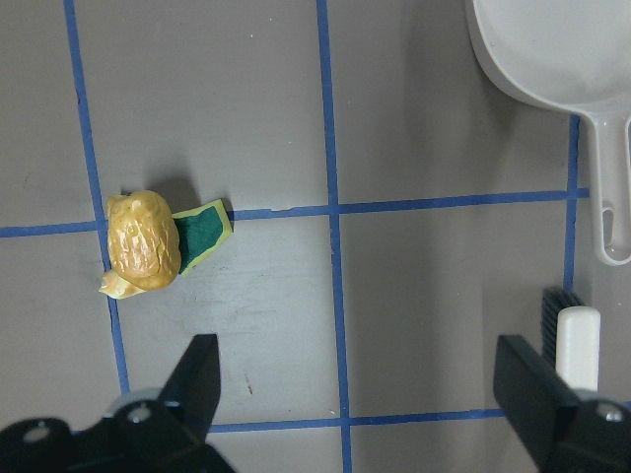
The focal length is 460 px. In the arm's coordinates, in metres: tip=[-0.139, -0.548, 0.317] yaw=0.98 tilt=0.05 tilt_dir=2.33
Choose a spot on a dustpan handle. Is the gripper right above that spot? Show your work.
Dustpan handle: pixel (607, 130)
Spot straight below the gripper: (338, 225)
Offset right in the image ≈ 0.223 m
Offset up in the image ≈ 0.088 m
Image right, in the arm's axes = (cos(yaw), sin(yaw)) = (cos(0.98), sin(0.98)) = (0.557, 0.830)
Image up, in the arm's axes = (-sin(yaw), cos(yaw)) = (-0.830, 0.557)
Move = offset right × image right + offset up × image up = 0.223 × (0.557, 0.830) + 0.088 × (-0.830, 0.557) = (0.051, 0.234) m
Target = tip + move = (-0.139, -0.548) + (0.051, 0.234) = (-0.088, -0.314) m
Distance to move = √(0.051² + 0.234²) = 0.239 m
Lined up (within 0.02 m)? 0.239 ≥ 0.02, so no
